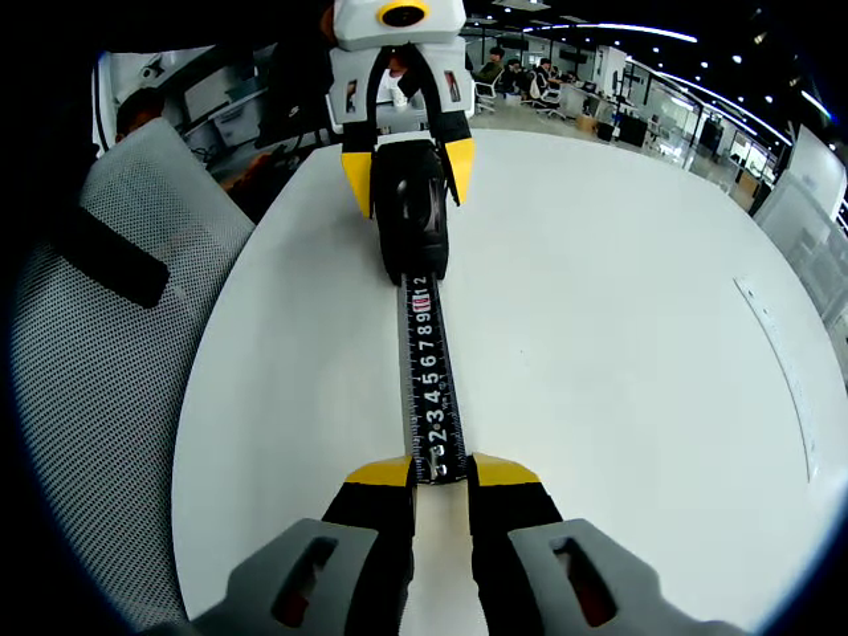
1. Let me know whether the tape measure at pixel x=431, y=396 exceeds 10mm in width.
yes
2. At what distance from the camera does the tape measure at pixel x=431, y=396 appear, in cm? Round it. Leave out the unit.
13
